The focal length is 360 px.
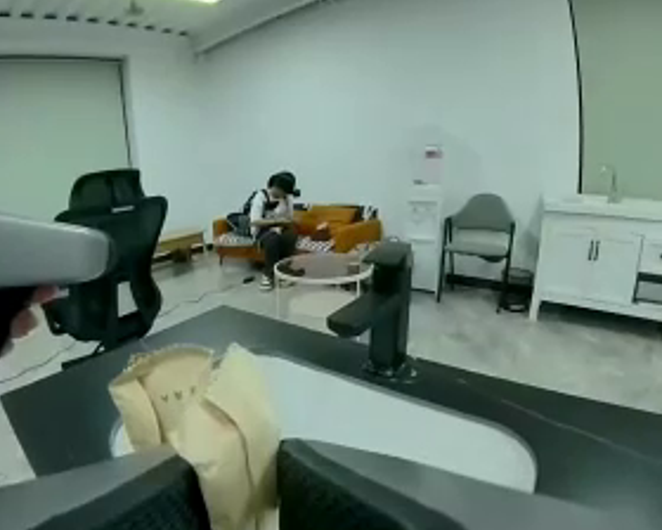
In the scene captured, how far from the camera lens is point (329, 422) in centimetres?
44.2

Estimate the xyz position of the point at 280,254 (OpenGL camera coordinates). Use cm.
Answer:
(-50.5, 10.7, -359.5)

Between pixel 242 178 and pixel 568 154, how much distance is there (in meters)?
3.527

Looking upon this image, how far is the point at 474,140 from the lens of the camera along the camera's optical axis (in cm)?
302.7

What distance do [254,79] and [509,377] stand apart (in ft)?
13.057

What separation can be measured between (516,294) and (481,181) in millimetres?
992

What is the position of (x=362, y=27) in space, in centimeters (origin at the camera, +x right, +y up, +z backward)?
(40.4, 231.3, -321.3)

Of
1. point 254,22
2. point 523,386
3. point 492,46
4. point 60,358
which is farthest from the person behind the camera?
point 254,22

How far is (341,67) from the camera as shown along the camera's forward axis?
3.431m

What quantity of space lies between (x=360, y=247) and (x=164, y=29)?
3.722m

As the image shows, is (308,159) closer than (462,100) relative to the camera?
No

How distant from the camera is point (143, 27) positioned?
11.607 ft

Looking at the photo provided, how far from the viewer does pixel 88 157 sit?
3.514 metres

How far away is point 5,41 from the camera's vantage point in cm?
233.5

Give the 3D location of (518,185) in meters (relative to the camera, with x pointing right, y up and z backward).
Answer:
(1.577, 0.642, -2.924)

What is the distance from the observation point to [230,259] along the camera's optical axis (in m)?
4.471

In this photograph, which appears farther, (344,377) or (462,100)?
(462,100)

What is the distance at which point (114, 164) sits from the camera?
12.504ft

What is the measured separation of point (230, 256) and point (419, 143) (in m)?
2.458

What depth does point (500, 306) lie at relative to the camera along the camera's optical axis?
2809 mm

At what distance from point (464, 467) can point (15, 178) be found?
14.620 feet

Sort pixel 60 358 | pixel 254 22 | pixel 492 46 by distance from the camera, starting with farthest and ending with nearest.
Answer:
pixel 254 22 → pixel 492 46 → pixel 60 358

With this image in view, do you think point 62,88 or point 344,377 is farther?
point 62,88
